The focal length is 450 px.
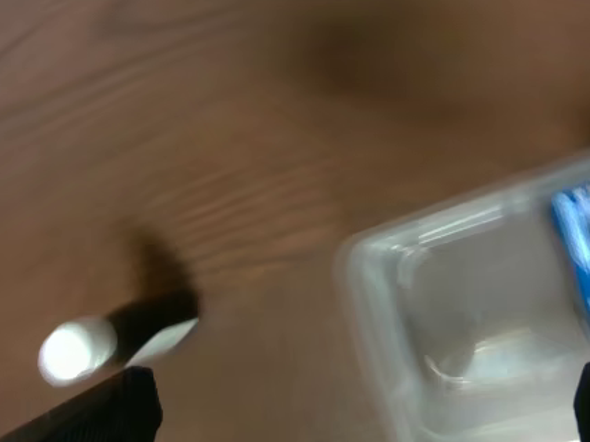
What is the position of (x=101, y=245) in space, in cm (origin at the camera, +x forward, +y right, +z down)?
(40.6, -16.2, 2.1)

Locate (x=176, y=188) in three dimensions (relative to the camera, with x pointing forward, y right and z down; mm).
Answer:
(385, -95, -26)

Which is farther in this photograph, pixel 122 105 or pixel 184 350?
pixel 122 105

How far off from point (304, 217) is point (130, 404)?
264 millimetres

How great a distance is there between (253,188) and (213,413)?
0.598 feet

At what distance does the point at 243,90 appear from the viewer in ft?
1.208

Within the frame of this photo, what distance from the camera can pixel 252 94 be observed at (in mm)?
366

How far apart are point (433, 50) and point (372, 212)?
127 mm

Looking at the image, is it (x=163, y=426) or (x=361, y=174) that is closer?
(x=361, y=174)

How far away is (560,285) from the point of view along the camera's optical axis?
0.284 m

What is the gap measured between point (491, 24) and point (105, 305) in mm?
380

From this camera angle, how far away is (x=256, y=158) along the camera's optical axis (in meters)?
0.363

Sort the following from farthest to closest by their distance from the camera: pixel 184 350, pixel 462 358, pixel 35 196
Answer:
pixel 35 196 > pixel 184 350 > pixel 462 358

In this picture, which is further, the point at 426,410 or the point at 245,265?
the point at 245,265

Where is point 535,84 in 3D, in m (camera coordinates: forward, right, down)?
(0.296, 0.169, -0.096)

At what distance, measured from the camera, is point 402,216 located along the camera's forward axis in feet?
1.059

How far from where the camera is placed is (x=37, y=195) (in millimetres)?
430

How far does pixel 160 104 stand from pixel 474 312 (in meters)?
0.300

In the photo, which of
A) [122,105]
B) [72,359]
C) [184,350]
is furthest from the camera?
[122,105]

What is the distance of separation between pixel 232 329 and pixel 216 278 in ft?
0.140

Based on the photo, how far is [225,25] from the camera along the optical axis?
1.232ft

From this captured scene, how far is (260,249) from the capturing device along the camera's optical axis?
0.359m

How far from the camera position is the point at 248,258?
1.187ft
